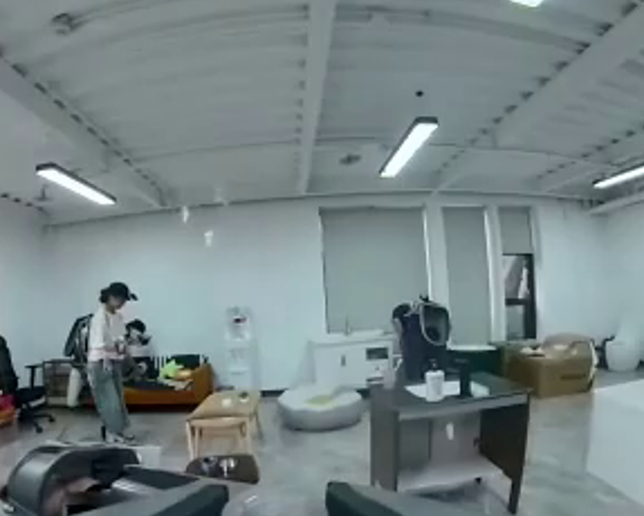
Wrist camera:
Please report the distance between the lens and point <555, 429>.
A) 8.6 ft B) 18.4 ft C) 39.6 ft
A) 8.6 ft
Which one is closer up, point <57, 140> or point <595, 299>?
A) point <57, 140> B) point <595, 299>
A) point <57, 140>
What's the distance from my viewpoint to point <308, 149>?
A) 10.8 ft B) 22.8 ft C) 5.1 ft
A) 10.8 ft
